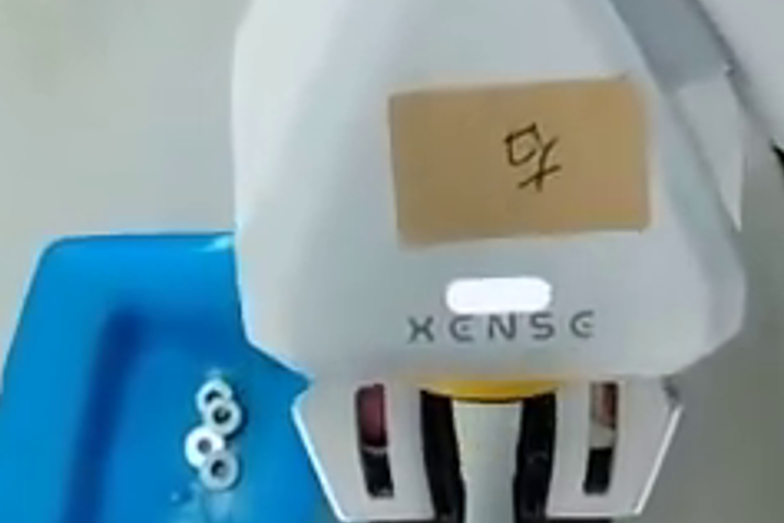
> Measure longest side of the tan label at (540,157).
2.4cm
> How wide is the tan label at (540,157) from the gripper's point of view?
1.4cm
> Tell me the distance between the camera and the tan label at (540,157).
6.4cm
